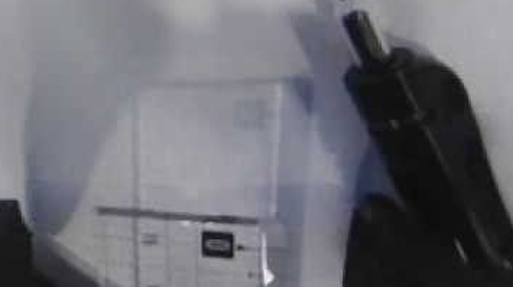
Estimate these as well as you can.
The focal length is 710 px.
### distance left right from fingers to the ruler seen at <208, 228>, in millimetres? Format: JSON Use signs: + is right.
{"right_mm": 4}

